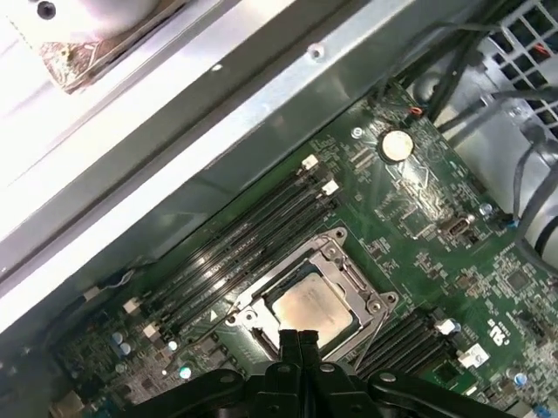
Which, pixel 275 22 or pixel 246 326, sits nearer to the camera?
pixel 275 22

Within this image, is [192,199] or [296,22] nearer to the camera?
[296,22]

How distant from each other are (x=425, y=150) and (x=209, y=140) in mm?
189

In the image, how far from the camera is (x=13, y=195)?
264mm

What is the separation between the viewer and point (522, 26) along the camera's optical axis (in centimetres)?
20.4

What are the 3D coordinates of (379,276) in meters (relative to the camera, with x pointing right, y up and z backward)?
(0.070, -0.043, -0.234)

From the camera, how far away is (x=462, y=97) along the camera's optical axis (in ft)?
0.82

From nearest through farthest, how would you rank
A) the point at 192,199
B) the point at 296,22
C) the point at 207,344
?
the point at 296,22 → the point at 192,199 → the point at 207,344

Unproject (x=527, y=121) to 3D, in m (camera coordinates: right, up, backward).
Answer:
(0.178, 0.065, -0.242)

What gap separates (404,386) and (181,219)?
0.430 ft

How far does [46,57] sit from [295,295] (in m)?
0.25

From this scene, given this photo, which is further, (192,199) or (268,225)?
(268,225)

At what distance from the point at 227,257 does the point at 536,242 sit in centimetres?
21.4

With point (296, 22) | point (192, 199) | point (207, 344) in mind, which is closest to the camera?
point (296, 22)

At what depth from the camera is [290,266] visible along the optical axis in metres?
0.23

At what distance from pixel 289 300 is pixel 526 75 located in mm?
214

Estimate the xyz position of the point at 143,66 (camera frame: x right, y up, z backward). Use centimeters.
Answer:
(-10.2, 11.2, -26.3)

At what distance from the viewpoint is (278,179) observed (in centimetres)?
23.4

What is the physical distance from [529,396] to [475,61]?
235mm

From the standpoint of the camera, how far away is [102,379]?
0.24m

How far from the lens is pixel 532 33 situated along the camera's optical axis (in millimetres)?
201

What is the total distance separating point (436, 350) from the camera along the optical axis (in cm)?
22.7

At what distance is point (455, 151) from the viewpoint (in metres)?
0.23
